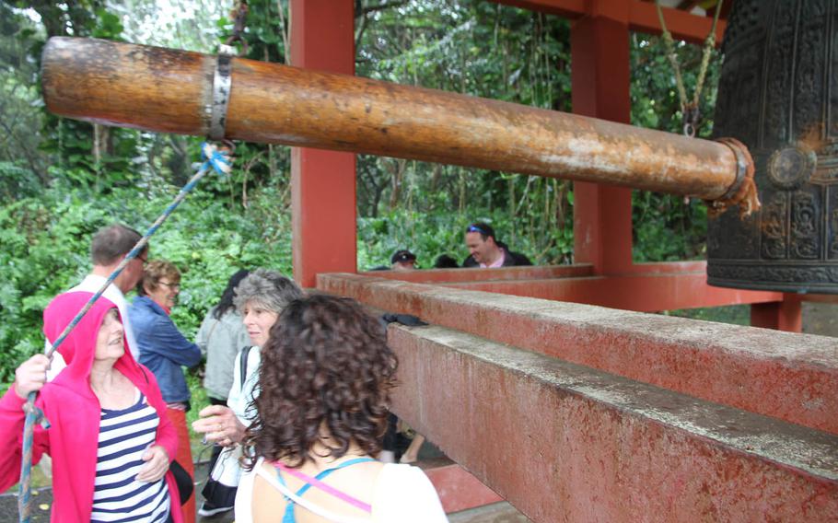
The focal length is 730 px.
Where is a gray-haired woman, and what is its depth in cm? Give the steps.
Location: (246, 374)
Edge pixels: (207, 514), (272, 271)
Apparent size = sqrt((272 - 207)^2 + (514 - 271)^2) = 252 px
Physical size ≈ 98.5 cm
Depth = focal length * physical size / apparent size = 730 * 98.5 / 252 = 285.3 cm
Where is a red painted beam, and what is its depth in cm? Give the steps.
Location: (628, 291)
Edge pixels: (446, 285), (780, 296)
Apparent size = sqrt((780 - 446)^2 + (296 - 285)^2) = 334 px
Physical size ≈ 213.2 cm
Depth = focal length * physical size / apparent size = 730 * 213.2 / 334 = 466.0 cm
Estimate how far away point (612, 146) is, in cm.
193.4
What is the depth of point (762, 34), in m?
2.440
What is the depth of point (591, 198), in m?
4.564
